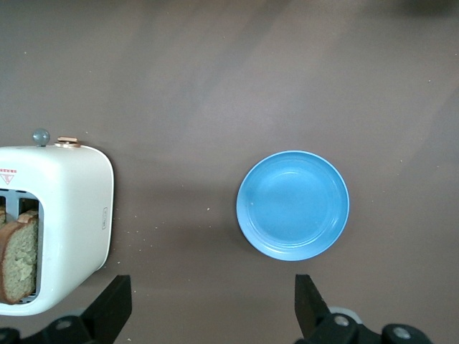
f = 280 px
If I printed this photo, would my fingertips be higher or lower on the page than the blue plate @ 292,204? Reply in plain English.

In the photo, the fingertips appear lower than the blue plate @ 292,204.

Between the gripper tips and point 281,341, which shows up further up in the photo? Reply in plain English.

The gripper tips are further up in the photo.

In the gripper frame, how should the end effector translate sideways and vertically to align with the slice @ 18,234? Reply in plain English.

The in-plane displacement from the gripper axis to the slice @ 18,234 amounts to 0.245 m to the left and 0.024 m down.

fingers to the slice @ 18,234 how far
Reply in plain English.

Approximately 0.296 m.

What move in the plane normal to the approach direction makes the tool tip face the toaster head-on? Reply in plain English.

Slide 0.207 m to the left and 0.040 m up.

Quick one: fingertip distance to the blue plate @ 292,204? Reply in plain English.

The blue plate is 0.365 m away.

